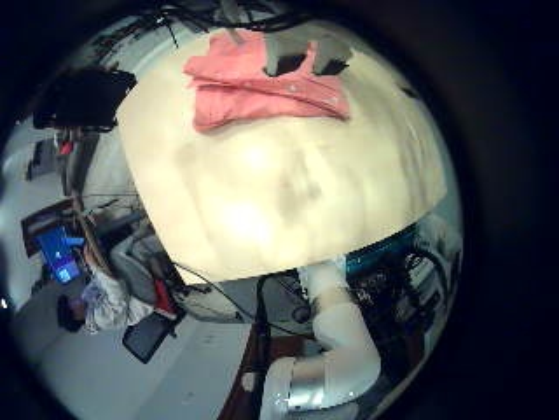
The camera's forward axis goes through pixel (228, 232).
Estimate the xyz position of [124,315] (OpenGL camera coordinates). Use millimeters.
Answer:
(-776, -624, -707)

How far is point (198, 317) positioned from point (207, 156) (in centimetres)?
221.4

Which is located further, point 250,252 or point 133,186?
point 133,186

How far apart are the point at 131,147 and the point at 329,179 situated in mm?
560

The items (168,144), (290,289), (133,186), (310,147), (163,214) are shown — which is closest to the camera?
(310,147)

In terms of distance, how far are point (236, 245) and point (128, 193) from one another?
1822mm

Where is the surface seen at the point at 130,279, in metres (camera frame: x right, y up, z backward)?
(-0.730, -0.344, -0.799)

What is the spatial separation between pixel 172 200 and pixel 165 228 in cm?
9.9

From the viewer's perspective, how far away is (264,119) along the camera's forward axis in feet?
0.652

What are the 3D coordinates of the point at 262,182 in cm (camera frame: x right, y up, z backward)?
(7.0, 10.1, -24.9)

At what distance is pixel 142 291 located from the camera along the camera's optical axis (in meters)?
0.852

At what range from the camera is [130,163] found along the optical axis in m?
0.346

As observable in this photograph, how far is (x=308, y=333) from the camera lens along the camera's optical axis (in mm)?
707

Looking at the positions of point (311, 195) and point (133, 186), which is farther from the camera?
point (133, 186)

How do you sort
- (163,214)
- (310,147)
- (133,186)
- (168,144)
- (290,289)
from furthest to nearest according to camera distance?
(133,186)
(290,289)
(163,214)
(168,144)
(310,147)

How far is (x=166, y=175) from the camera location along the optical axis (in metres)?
0.315

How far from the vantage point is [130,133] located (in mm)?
303

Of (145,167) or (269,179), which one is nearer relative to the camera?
(269,179)

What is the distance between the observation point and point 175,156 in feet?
0.941

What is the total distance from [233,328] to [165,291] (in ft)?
3.483

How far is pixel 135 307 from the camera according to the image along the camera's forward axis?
0.794m

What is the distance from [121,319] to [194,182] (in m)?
1.131

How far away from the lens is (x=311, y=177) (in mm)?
213
